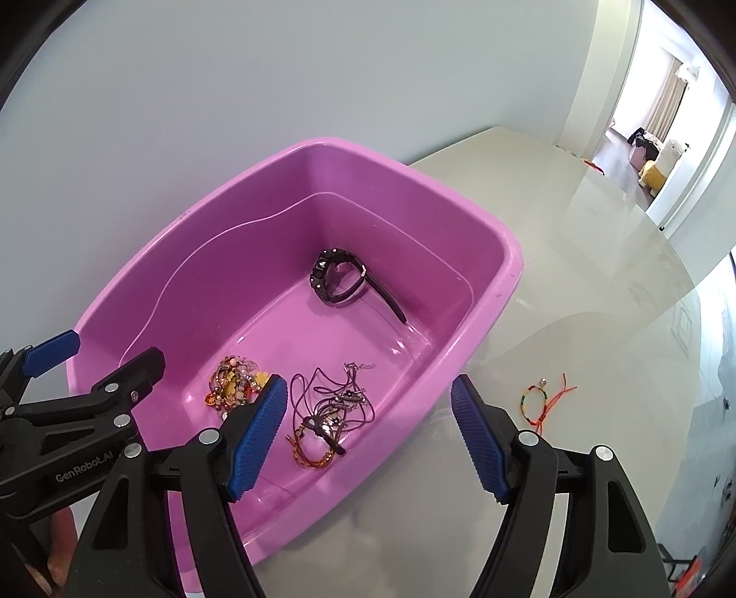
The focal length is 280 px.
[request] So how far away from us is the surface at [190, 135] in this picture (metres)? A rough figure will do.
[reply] around 0.23 m
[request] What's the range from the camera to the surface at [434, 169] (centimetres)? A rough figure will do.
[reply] around 52 cm
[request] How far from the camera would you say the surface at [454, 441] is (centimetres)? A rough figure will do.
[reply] around 29 cm
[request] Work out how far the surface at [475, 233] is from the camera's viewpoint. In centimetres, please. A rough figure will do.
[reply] around 20 cm
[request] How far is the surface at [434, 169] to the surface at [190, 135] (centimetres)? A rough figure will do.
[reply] around 45 cm
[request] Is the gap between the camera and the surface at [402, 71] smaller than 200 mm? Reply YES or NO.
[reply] NO
